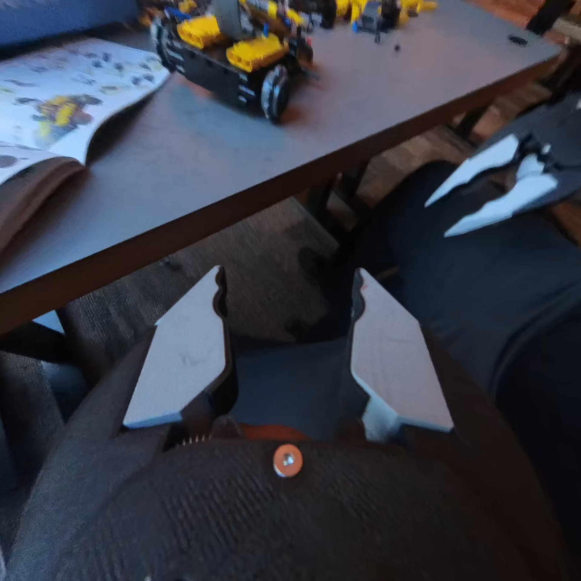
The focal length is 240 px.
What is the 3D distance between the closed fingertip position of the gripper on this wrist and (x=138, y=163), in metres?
0.152

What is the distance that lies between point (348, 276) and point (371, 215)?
8.57 inches

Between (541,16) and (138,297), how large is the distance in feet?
4.749

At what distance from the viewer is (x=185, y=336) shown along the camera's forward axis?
8.5cm

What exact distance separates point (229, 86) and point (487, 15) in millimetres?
606

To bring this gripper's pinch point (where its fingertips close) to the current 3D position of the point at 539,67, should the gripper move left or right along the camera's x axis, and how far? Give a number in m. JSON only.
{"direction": "right", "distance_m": 0.414}

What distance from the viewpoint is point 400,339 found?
8.3cm

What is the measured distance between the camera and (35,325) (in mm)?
637

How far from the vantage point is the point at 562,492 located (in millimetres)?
153

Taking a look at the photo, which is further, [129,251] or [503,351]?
[503,351]

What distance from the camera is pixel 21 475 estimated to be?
59.8 centimetres

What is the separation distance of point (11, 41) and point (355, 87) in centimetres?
33.8

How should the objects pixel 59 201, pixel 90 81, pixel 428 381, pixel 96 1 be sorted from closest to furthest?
pixel 428 381 < pixel 59 201 < pixel 90 81 < pixel 96 1

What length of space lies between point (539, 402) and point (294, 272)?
80.9cm

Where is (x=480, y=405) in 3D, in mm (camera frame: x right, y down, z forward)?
(50, 30, 64)

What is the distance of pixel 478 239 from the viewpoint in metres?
0.322

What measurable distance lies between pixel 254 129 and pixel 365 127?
0.115m

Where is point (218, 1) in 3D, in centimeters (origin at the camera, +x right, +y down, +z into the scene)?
(-5.8, -23.1, 19.5)

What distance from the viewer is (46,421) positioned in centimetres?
65.4

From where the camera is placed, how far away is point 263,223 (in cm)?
105.1

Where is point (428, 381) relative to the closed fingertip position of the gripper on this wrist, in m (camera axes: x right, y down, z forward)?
(0.040, 0.041, -0.082)

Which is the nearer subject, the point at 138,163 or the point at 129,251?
the point at 129,251

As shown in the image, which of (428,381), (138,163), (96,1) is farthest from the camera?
(96,1)

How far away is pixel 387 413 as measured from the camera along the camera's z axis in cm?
6.3

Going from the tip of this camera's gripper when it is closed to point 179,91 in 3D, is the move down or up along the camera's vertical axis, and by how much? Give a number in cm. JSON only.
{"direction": "up", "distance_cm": 18.3}

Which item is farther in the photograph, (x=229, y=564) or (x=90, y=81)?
(x=90, y=81)

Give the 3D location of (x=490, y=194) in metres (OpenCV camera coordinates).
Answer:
(0.268, -0.129, 0.326)
